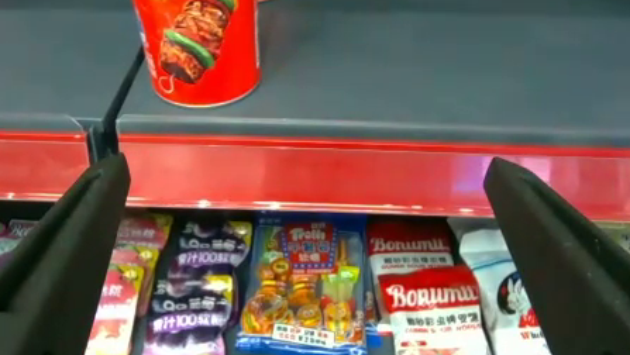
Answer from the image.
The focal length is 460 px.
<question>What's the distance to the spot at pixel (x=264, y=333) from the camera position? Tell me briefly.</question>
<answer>That's 55.7 centimeters.</answer>
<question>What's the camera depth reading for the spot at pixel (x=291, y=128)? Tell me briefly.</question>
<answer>Depth: 24.6 centimeters.</answer>
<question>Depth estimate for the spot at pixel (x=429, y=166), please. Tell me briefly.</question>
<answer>24.9 centimeters.</answer>
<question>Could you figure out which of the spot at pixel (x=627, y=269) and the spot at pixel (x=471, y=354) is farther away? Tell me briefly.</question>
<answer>The spot at pixel (x=471, y=354) is further away.</answer>
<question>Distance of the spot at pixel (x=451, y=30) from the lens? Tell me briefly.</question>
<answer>The depth is 33.3 centimeters.</answer>
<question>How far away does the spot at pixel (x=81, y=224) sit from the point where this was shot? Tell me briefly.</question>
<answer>The spot at pixel (x=81, y=224) sits about 9.3 centimeters away.</answer>
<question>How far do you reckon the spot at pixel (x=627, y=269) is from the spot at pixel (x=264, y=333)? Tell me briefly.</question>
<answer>Around 51.1 centimeters.</answer>
